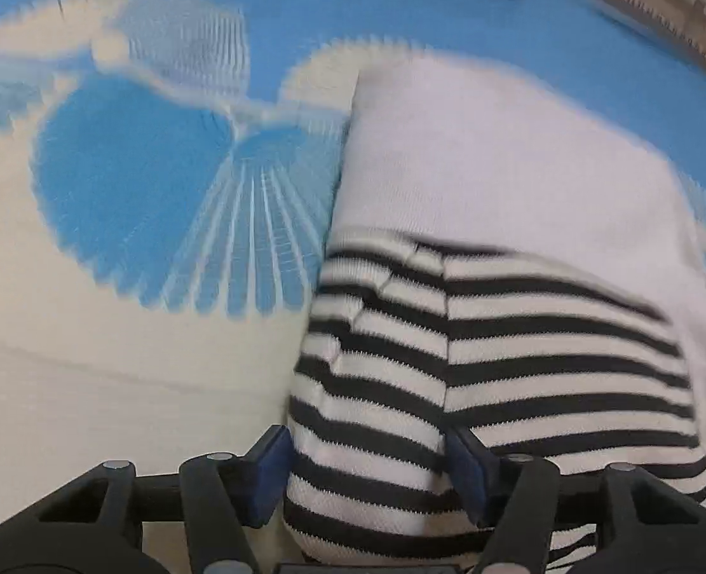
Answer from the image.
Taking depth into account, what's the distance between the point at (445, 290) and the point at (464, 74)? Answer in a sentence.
The estimated distance from the point at (464, 74) to the point at (445, 290) is 14.0 cm.
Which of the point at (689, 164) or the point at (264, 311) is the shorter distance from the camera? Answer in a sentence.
For the point at (689, 164) versus the point at (264, 311), closer to the camera is the point at (264, 311).
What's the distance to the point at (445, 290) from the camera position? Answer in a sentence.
The point at (445, 290) has a depth from the camera of 18.4 cm.
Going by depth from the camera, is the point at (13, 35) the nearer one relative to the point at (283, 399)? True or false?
False
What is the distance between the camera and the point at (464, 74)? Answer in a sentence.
Measured from the camera, the point at (464, 74) is 24.6 cm away.
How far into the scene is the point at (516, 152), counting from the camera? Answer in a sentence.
The distance from the camera to the point at (516, 152) is 21.8 cm.
